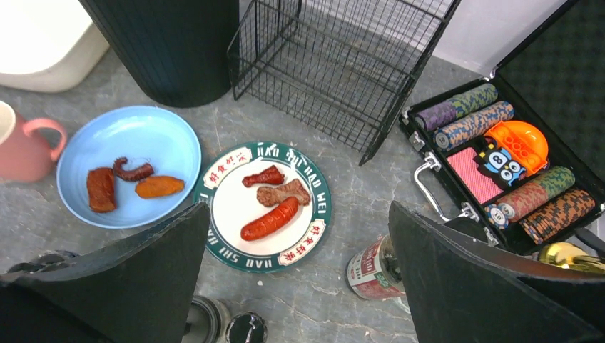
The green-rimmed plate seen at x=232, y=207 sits 324 mm from the gripper's fingertips.
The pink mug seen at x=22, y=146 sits 431 mm from the gripper's fingertips.
